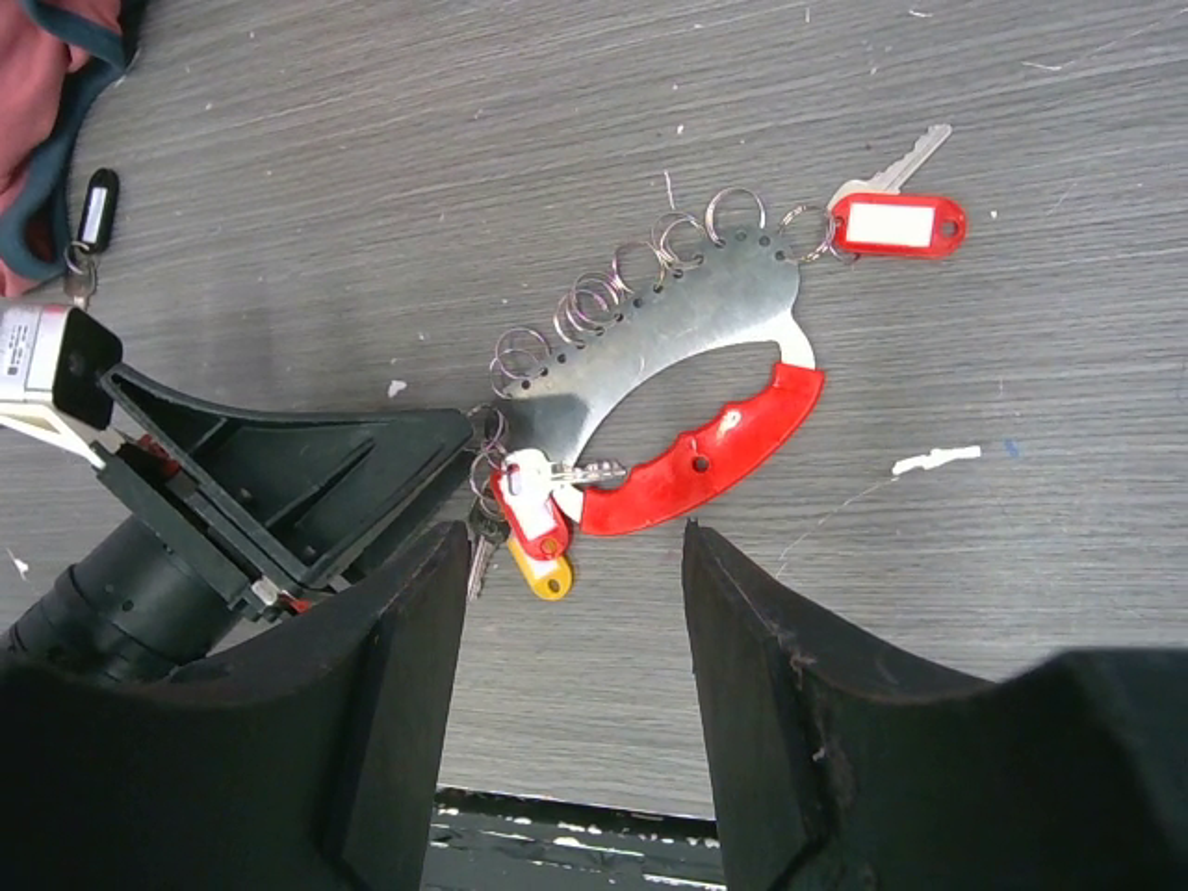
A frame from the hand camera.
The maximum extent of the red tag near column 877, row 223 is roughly 4.5 cm.
